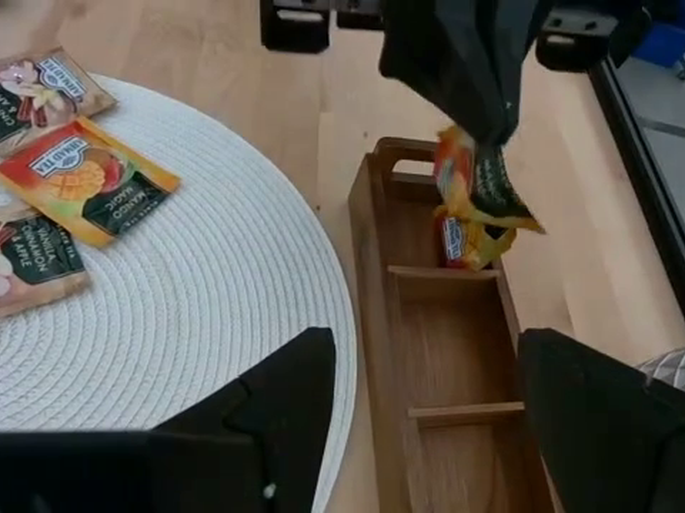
Operator: Please report the left/right offset of the red sachet seen at x=453, y=242 from the gripper. In m, please. A rough figure will do.
Robot: Right by 0.03 m.
Operator: tool tip to the wooden tray seen at x=377, y=328, distance please
In m, please. A rough figure will do.
Robot: 0.15 m.
Operator: how far till the fingertips are even with the red sachet seen at x=453, y=242
In m, please. A rough figure will do.
Robot: 0.19 m.
